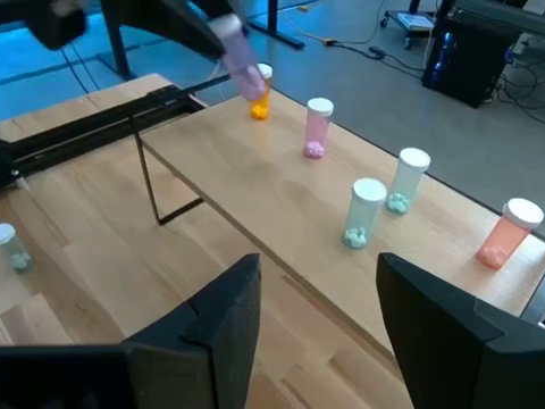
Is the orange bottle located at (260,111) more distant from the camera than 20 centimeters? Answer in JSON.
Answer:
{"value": true}
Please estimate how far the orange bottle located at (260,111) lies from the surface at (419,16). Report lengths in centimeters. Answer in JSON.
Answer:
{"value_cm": 367.0}
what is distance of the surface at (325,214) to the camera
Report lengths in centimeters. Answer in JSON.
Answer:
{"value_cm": 34.9}
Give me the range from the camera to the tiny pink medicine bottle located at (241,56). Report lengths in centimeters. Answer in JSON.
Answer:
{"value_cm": 28.9}
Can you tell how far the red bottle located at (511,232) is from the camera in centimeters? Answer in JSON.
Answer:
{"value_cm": 28.2}
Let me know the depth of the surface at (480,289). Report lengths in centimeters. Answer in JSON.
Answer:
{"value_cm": 29.3}
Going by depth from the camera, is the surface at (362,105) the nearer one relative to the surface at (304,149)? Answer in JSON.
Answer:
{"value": false}
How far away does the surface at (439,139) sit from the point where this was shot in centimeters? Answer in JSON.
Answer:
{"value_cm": 222.6}
